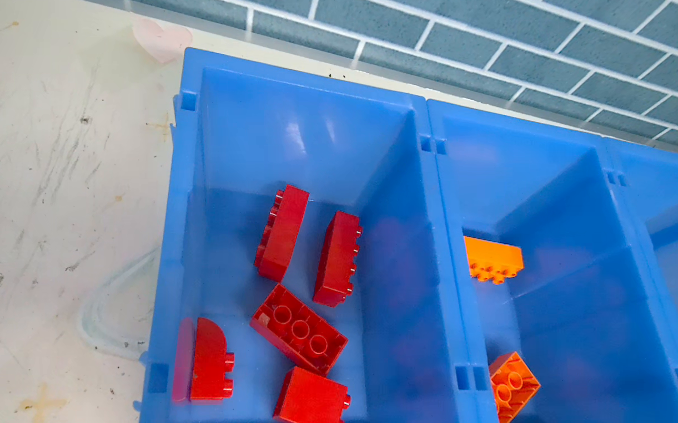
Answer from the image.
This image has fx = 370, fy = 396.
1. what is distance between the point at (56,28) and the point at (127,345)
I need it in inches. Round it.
Approximately 11 inches.
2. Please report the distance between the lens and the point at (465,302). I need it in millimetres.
It's roughly 196 millimetres from the lens.
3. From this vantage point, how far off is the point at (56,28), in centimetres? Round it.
Around 34 centimetres.
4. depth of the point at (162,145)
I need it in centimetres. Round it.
The camera is 32 centimetres from the point at (162,145).
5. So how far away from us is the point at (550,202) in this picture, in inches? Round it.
The depth is 13 inches.
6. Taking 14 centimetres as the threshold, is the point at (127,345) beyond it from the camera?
yep
